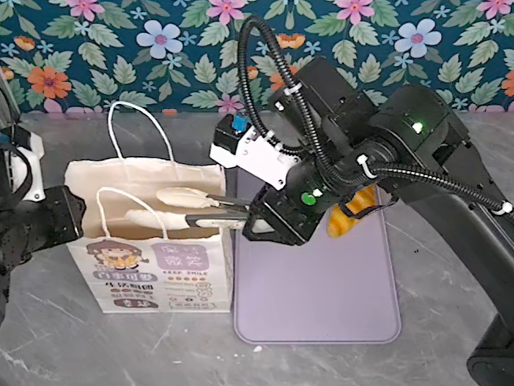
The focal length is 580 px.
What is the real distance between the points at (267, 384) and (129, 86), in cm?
66.6
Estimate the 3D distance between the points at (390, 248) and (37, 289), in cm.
61.6
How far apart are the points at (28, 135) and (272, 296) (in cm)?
47.6
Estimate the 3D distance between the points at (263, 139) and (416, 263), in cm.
54.0
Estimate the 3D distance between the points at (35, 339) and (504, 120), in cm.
101.6
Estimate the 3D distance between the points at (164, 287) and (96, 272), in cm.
10.2
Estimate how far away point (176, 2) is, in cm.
105.7
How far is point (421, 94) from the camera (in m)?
0.48
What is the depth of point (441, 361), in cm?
90.2
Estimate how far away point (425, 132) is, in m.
0.47
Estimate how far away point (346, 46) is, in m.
1.14
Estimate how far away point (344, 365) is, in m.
0.90
